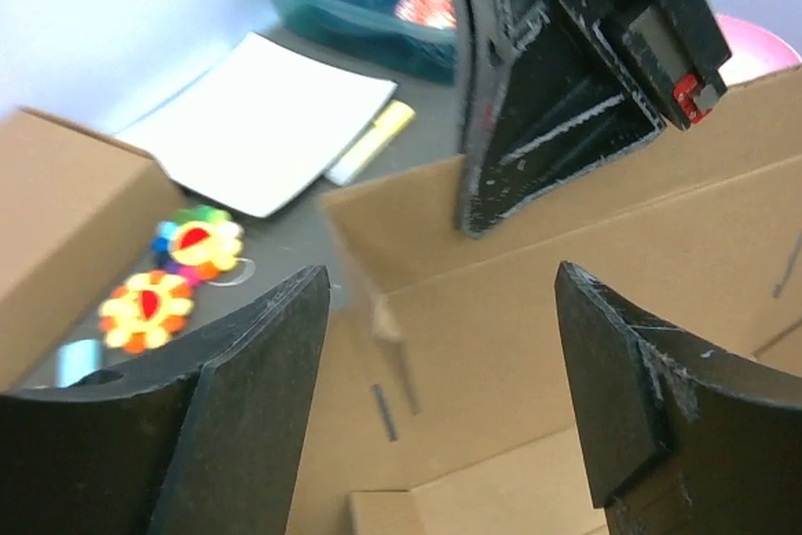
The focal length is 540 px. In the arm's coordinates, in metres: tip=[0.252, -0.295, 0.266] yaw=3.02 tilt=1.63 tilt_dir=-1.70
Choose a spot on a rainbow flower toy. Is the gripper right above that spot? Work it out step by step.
Rainbow flower toy: at (198, 245)
Where the gripper would land: (475, 511)
Error right in the picture ≈ -0.222 m
Error up in the picture ≈ 0.196 m
Picture right, in the arm's axes = (cos(yaw), sin(yaw)) = (cos(3.02), sin(3.02)) = (-0.993, 0.121)
Picture up, in the arm's axes = (-sin(yaw), cos(yaw)) = (-0.121, -0.993)
Move = error right × picture right + error up × picture up = -0.222 × (-0.993, 0.121) + 0.196 × (-0.121, -0.993) = (0.197, -0.221) m
Goal = tip + move = (0.252, -0.295) + (0.197, -0.221) = (0.449, -0.516) m
Distance to move = √(0.197² + (-0.221)²) = 0.296 m
Lined up (within 0.02 m)? 0.296 ≥ 0.02, so no
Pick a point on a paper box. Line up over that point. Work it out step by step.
Paper box: at (729, 228)
Where the gripper would land: (475, 511)
Error right in the picture ≈ 0.141 m
Error up in the picture ≈ 0.093 m
Picture right, in the arm's axes = (cos(yaw), sin(yaw)) = (cos(3.02), sin(3.02)) = (-0.993, 0.121)
Picture up, in the arm's axes = (-sin(yaw), cos(yaw)) = (-0.121, -0.993)
Move = error right × picture right + error up × picture up = 0.141 × (-0.993, 0.121) + 0.093 × (-0.121, -0.993) = (-0.151, -0.075) m
Goal = tip + move = (0.252, -0.295) + (-0.151, -0.075) = (0.101, -0.370) m
Distance to move = √((-0.151)² + (-0.075)²) = 0.169 m
Lined up to begin with (within 0.02 m)? 0.169 ≥ 0.02, so no
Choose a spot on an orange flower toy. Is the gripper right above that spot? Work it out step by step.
Orange flower toy: at (146, 311)
Where the gripper would land: (475, 511)
Error right in the picture ≈ -0.246 m
Error up in the picture ≈ 0.134 m
Picture right, in the arm's axes = (cos(yaw), sin(yaw)) = (cos(3.02), sin(3.02)) = (-0.993, 0.121)
Picture up, in the arm's axes = (-sin(yaw), cos(yaw)) = (-0.121, -0.993)
Move = error right × picture right + error up × picture up = -0.246 × (-0.993, 0.121) + 0.134 × (-0.121, -0.993) = (0.228, -0.163) m
Goal = tip + move = (0.252, -0.295) + (0.228, -0.163) = (0.480, -0.458) m
Distance to move = √(0.228² + (-0.163)²) = 0.280 m
Lined up (within 0.02 m)? 0.280 ≥ 0.02, so no
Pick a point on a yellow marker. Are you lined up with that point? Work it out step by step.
Yellow marker: at (394, 118)
Where the gripper would land: (475, 511)
Error right in the picture ≈ -0.066 m
Error up in the picture ≈ 0.352 m
Picture right, in the arm's axes = (cos(yaw), sin(yaw)) = (cos(3.02), sin(3.02)) = (-0.993, 0.121)
Picture up, in the arm's axes = (-sin(yaw), cos(yaw)) = (-0.121, -0.993)
Move = error right × picture right + error up × picture up = -0.066 × (-0.993, 0.121) + 0.352 × (-0.121, -0.993) = (0.023, -0.358) m
Goal = tip + move = (0.252, -0.295) + (0.023, -0.358) = (0.275, -0.653) m
Distance to move = √(0.023² + (-0.358)²) = 0.359 m
Lined up (within 0.02 m)? 0.359 ≥ 0.02, so no
